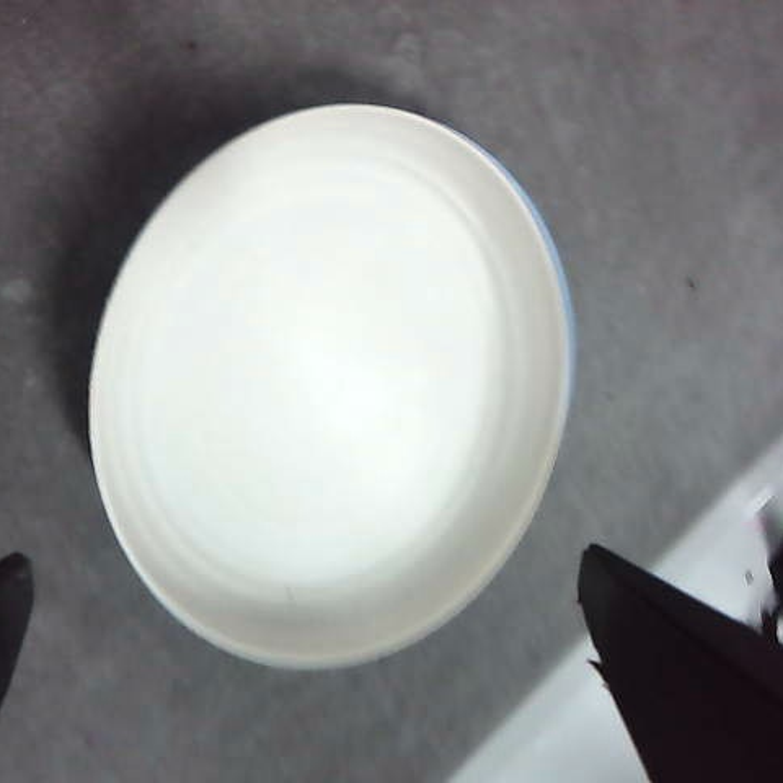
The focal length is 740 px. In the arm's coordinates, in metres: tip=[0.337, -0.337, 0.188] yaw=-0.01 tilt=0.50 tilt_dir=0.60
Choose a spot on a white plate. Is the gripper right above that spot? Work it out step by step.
White plate: pixel (330, 382)
Going straight down, the gripper lands at: (137, 446)
Gap right in the picture ≈ 0.076 m
Gap up in the picture ≈ 0.020 m
Picture right, in the arm's axes = (cos(yaw), sin(yaw)) = (cos(-0.01), sin(-0.01)) = (1.000, -0.010)
Picture up, in the arm's axes = (-sin(yaw), cos(yaw)) = (0.010, 1.000)
Move = gap right × picture right + gap up × picture up = 0.076 × (1.000, -0.010) + 0.020 × (0.010, 1.000) = (0.076, 0.019) m
Target = tip + move = (0.337, -0.337) + (0.076, 0.019) = (0.413, -0.318) m
Distance to move = √(0.076² + 0.019²) = 0.078 m
Lined up (within 0.02 m)? 0.078 ≥ 0.02, so no
